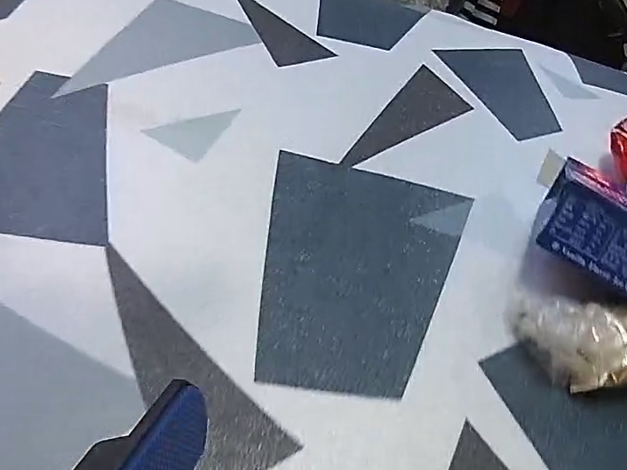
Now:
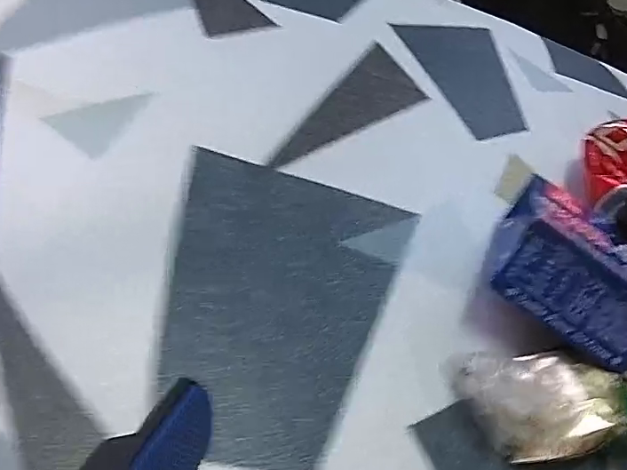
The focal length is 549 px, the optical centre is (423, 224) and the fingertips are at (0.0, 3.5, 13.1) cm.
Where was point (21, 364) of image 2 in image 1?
[139, 318]
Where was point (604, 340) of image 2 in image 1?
out of view
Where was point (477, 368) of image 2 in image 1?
[532, 311]
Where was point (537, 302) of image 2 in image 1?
[578, 253]
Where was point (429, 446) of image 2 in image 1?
[496, 379]
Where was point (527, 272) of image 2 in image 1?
[566, 227]
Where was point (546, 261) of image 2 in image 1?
[581, 216]
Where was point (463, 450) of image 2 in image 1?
[526, 382]
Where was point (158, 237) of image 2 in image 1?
[255, 219]
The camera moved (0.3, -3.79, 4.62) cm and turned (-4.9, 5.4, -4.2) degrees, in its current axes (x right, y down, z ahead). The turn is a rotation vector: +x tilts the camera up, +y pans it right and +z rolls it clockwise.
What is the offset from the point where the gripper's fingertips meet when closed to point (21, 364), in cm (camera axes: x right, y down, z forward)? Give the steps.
In image 1: (139, 318)
Lens distortion: too large to triangulate
Depth by eye ~ 15.4 cm
Right of the camera ~ -14.5 cm
Down from the camera ~ 5.1 cm
Offset = (right, down, depth) - fingertips = (-14.5, 5.1, 15.4) - (0.0, 3.5, 13.1) = (-14.5, 1.6, 2.3) cm
Between the fingers? no
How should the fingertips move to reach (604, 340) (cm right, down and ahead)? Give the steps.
In image 1: out of view, so can't triangulate
Depth by eye ~ 23.5 cm
Right of the camera ~ 8.2 cm
Down from the camera ~ 5.3 cm
Offset = (right, down, depth) - fingertips = (8.2, 5.3, 23.5) - (0.0, 3.5, 13.1) = (8.2, 1.8, 10.4) cm
Between the fingers? no
